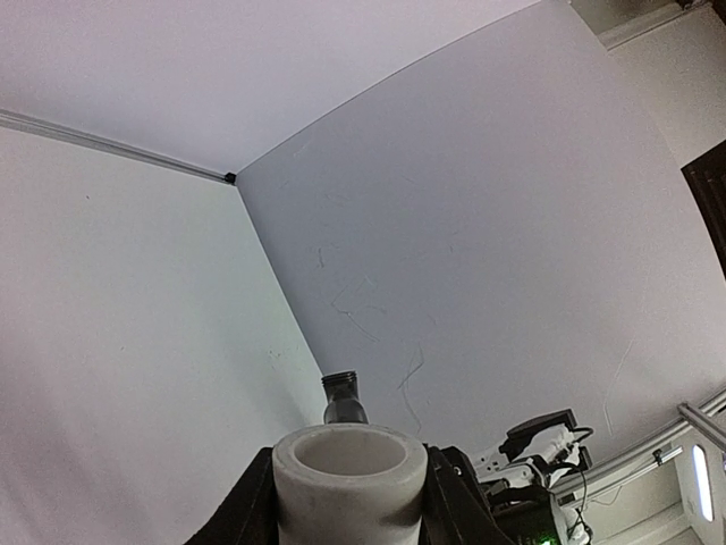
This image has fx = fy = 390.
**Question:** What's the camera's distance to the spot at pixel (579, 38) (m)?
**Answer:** about 0.703 metres

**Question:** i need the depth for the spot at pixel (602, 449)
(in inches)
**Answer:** about 27.5 inches

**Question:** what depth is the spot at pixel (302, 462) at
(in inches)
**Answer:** about 3.3 inches

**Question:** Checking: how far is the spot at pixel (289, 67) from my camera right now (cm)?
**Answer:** about 66.6 centimetres

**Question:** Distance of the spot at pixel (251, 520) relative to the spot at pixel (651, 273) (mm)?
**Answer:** about 904 millimetres

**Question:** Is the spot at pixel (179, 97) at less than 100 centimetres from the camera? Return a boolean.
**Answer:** true

